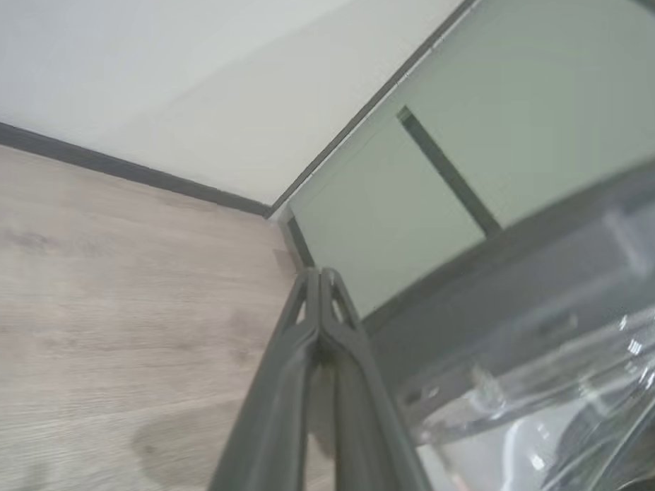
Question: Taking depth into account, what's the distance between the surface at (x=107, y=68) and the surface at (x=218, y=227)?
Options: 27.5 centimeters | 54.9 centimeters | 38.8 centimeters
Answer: 38.8 centimeters

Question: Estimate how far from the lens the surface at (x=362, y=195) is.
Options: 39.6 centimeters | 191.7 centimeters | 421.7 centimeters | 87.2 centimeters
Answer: 87.2 centimeters

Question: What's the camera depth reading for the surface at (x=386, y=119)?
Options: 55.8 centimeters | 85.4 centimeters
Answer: 85.4 centimeters

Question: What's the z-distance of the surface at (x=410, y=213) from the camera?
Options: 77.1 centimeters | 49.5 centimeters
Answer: 77.1 centimeters

